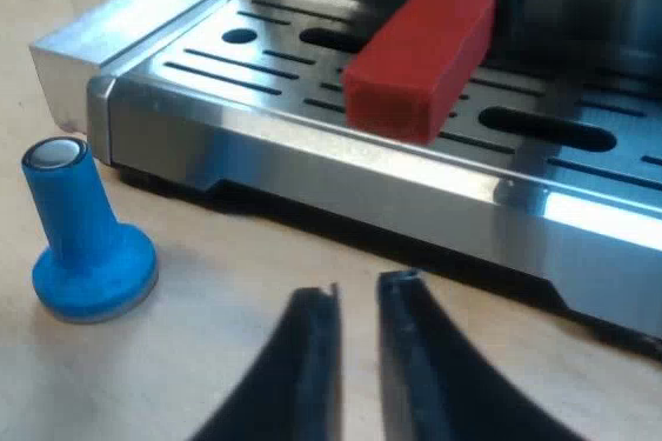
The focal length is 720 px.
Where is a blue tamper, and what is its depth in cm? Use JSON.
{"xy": [97, 269], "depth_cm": 29.4}
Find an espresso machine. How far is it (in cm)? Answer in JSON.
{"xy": [564, 171], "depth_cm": 27.5}
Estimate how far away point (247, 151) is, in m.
0.314
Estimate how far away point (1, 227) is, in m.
0.347
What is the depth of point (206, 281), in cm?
31.3
